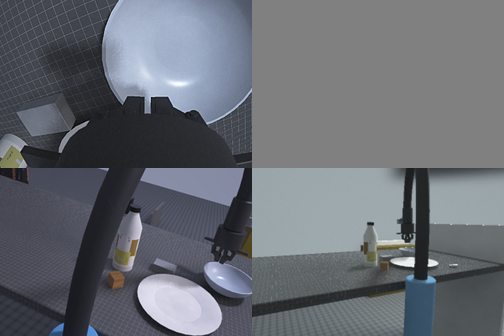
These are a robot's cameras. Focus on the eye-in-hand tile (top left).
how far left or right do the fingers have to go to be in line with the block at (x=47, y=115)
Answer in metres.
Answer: left 0.116
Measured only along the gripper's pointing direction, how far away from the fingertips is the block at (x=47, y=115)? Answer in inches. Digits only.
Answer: 2.0
